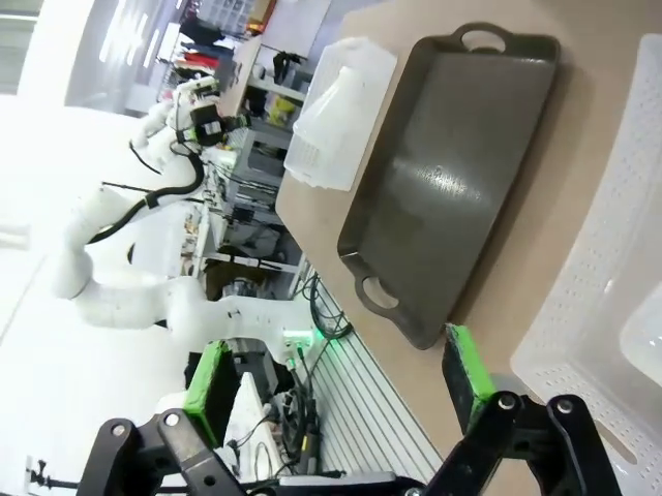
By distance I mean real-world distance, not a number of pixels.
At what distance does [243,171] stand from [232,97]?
512 millimetres

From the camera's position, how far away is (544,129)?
1.106 feet

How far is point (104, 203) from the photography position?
75.5 cm

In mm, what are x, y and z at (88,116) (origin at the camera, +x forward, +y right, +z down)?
(3418, -2752, -1606)

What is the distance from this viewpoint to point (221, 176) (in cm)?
251.9

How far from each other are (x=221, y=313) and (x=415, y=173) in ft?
1.94

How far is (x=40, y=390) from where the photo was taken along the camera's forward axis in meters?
2.02

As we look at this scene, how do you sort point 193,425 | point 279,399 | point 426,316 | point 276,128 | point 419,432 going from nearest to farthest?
point 193,425
point 426,316
point 419,432
point 279,399
point 276,128

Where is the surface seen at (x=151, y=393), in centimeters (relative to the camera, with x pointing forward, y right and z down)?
(258.1, -140.8, 106.1)

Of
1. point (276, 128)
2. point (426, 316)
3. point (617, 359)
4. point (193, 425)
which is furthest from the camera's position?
point (276, 128)

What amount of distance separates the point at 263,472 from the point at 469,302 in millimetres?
926

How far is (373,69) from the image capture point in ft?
1.95

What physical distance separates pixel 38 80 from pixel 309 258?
171.37 inches

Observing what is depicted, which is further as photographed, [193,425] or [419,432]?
[419,432]

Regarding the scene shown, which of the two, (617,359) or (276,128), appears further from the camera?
(276,128)

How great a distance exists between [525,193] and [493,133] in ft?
0.30

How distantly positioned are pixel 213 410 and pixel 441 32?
607 mm

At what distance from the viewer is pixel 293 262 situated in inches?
123.99

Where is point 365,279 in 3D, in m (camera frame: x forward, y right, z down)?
(0.564, 0.052, 0.033)

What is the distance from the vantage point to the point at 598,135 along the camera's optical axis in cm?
28.0

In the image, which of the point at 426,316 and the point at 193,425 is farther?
the point at 426,316

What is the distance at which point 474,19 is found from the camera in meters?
0.44

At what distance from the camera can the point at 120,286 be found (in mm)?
839
